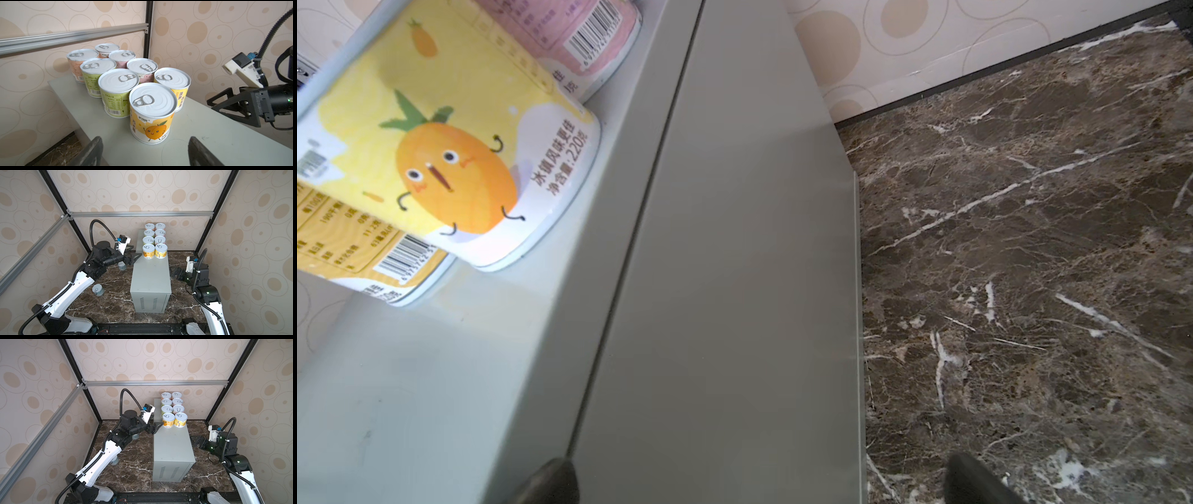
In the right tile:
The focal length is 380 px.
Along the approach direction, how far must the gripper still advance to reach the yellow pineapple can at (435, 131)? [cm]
About 5.0 cm
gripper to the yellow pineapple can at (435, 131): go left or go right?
Left
